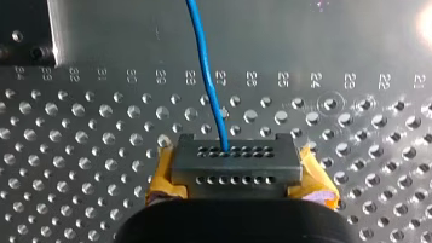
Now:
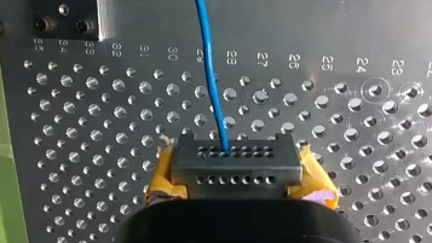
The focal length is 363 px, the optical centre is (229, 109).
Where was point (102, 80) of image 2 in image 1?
[61, 105]
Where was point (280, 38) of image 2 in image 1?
[236, 56]
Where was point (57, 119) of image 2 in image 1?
[18, 147]
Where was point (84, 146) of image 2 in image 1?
[46, 173]
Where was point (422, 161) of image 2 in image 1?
[382, 170]
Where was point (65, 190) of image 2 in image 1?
[31, 219]
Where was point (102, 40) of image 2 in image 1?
[58, 65]
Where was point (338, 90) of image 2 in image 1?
[296, 104]
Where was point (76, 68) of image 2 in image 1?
[34, 94]
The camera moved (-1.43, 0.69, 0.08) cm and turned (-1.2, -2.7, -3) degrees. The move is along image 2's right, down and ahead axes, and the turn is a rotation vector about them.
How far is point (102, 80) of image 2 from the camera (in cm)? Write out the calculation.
In image 1: (61, 105)
Lens distortion: small
With the camera's turn undone = (61, 105) rotated by (1.2, 2.7, 3) degrees = (82, 89)
Parallax in x = 82 − 102 = -20 px
Pixels from centre = 82 − 229 = -147 px
Depth = (focal length × move right − pixels from centre × move ahead) / parallax = (363 × (-1.43) − (-147) × 0.08) / (-20) = (-519.09 − (-11.76)) / (-20) = -507.33 / (-20) = 25.4 cm
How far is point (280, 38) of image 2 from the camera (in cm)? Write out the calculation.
In image 1: (236, 56)
Lens distortion: small
With the camera's turn undone = (236, 56) rotated by (1.2, 2.7, 3) degrees = (256, 49)
Parallax in x = 256 − 280 = -24 px
Pixels from centre = 256 − 229 = 27 px
Depth = (focal length × move right − pixels from centre × move ahead) / parallax = (363 × (-1.43) − 27 × 0.08) / (-24) = (-519.09 − 2.16) / (-24) = -521.25 / (-24) = 21.7 cm
